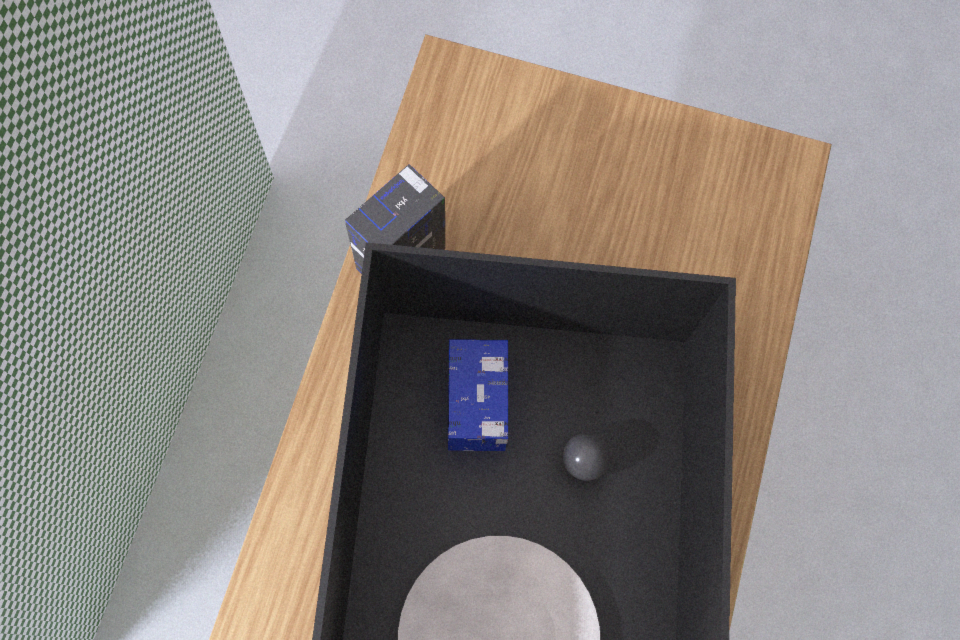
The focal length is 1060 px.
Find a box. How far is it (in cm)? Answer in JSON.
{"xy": [399, 216], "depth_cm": 121.5}
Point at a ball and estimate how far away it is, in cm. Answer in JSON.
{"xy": [586, 456], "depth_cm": 123.7}
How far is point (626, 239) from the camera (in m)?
1.387
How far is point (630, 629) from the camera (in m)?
1.233
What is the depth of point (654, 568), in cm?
125.5
